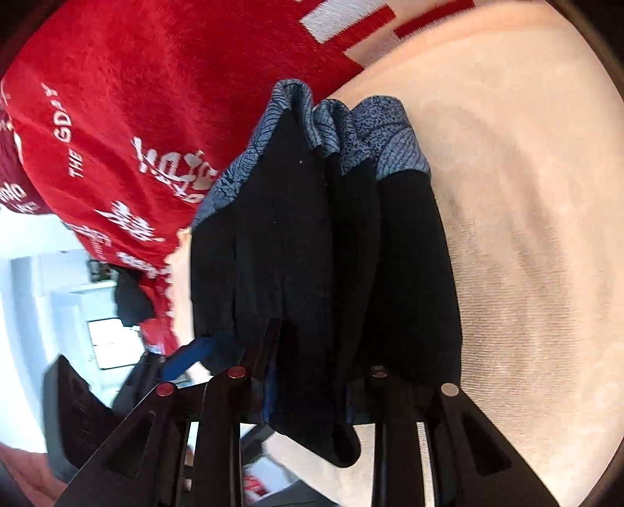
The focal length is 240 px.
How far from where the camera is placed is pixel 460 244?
0.11 meters

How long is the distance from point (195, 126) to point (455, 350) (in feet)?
0.94

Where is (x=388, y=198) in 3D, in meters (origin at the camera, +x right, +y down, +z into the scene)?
(0.036, -0.031, 0.100)

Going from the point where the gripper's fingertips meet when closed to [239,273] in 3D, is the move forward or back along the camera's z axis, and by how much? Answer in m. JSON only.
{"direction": "forward", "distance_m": 0.031}

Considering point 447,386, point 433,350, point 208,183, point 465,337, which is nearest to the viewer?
point 447,386

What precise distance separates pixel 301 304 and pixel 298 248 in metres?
0.02

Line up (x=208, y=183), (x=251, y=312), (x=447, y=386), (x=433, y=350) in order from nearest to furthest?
1. (x=447, y=386)
2. (x=433, y=350)
3. (x=251, y=312)
4. (x=208, y=183)

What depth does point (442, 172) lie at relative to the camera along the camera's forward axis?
11.6cm

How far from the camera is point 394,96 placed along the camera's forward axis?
0.433ft

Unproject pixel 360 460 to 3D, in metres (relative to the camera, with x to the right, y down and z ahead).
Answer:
(0.048, 0.171, 0.158)

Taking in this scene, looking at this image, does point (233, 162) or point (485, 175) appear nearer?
point (485, 175)

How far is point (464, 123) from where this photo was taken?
99 millimetres

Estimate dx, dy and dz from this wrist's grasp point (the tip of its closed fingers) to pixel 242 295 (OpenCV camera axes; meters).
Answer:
(-0.043, -0.018, 0.025)

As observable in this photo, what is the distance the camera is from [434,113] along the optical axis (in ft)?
0.37

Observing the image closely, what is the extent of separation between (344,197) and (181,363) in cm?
18.5

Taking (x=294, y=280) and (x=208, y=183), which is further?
(x=208, y=183)

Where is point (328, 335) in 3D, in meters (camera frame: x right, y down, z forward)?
(0.009, 0.027, 0.091)

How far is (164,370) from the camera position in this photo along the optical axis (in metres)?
0.17

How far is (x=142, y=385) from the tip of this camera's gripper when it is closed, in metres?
0.15

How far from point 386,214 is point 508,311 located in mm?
83

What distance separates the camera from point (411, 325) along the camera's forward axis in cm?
9.2

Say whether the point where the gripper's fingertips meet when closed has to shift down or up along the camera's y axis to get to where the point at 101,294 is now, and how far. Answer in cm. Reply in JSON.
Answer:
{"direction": "down", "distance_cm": 24.0}

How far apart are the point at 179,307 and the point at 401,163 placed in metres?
0.79

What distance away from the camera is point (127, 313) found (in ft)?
3.96

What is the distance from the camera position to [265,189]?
0.13 metres

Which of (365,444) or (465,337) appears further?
(365,444)
